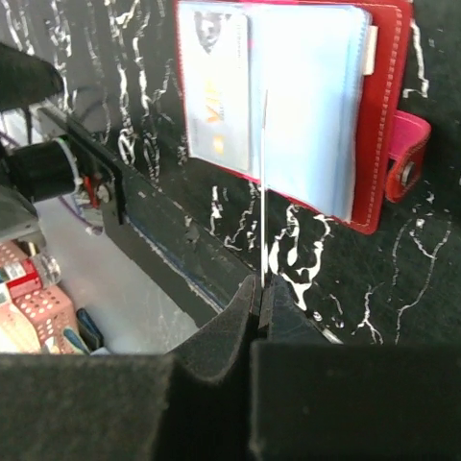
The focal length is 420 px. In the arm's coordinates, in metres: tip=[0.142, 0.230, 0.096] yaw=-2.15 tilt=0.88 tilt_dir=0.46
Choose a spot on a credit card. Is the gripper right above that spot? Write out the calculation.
Credit card: at (212, 23)
Spot straight below the gripper: (392, 216)
Error right in the picture ≈ -0.117 m
Error up in the picture ≈ 0.084 m
Picture right, in the arm's axes = (cos(yaw), sin(yaw)) = (cos(-2.15), sin(-2.15)) = (-0.547, -0.837)
Picture up, in the arm's axes = (-sin(yaw), cos(yaw)) = (0.837, -0.547)
Move = error right · picture right + error up · picture up = -0.117 · (-0.547, -0.837) + 0.084 · (0.837, -0.547) = (0.134, 0.052) m
New position = tip + move = (0.142, 0.230) + (0.134, 0.052) = (0.276, 0.282) m
Length of the move = √(0.134² + 0.052²) = 0.144 m
Lined up (within 0.02 m)? 0.144 ≥ 0.02, so no
